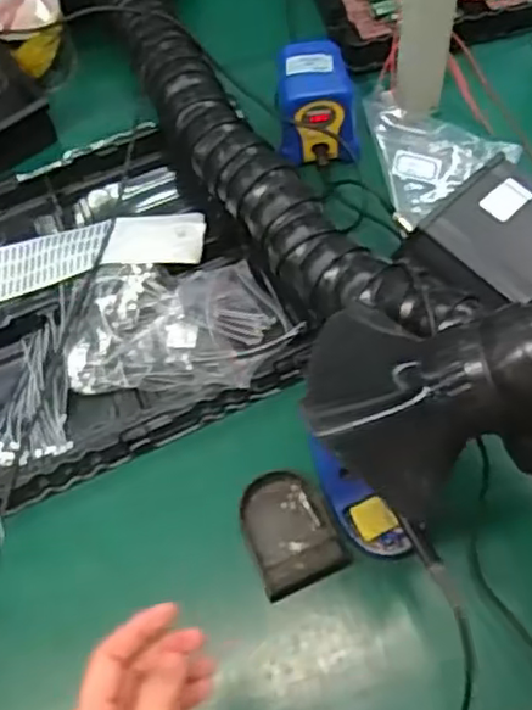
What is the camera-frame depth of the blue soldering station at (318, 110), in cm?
94.0
